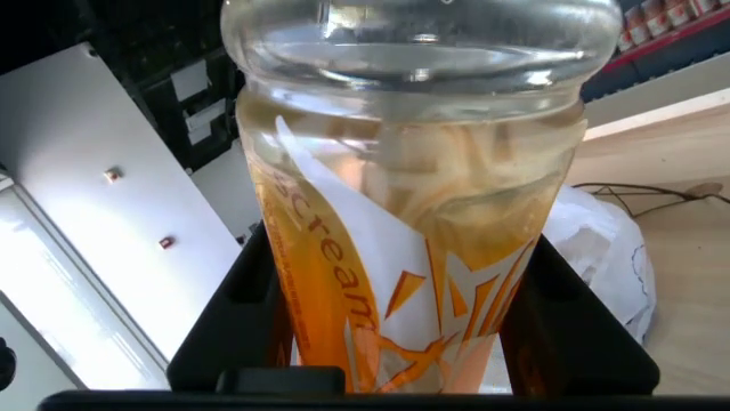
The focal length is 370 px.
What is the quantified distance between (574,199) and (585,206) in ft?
0.058

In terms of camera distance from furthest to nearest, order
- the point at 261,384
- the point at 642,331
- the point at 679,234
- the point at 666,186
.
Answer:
the point at 666,186, the point at 679,234, the point at 642,331, the point at 261,384

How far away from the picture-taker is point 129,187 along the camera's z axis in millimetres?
2715

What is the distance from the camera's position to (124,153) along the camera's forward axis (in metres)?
2.657

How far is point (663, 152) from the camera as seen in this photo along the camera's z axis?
60.7 centimetres

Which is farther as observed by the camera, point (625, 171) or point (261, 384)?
point (625, 171)

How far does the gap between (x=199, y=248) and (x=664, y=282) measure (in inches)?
112.17

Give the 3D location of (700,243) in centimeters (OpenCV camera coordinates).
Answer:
(43.3, 4.9, 48.1)

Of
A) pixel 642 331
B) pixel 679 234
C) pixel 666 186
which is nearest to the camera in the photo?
pixel 642 331

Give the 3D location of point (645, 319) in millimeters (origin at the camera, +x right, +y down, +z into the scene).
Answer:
(311, 126, 414)

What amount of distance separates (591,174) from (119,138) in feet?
9.636

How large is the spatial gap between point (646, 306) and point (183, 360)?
0.506m

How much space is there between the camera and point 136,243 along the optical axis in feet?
8.847

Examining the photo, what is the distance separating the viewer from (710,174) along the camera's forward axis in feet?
1.880

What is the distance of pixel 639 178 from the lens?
665 mm

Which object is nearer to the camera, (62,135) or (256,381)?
(256,381)

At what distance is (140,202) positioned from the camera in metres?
2.747

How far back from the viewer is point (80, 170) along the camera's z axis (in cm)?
259.7

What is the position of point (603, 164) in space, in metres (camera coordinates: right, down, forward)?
(0.450, -0.078, 0.703)

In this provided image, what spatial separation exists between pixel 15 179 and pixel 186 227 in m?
1.073

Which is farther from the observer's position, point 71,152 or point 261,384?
point 71,152

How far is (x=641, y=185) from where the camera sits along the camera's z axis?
0.644 m

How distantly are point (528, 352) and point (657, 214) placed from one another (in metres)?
0.658
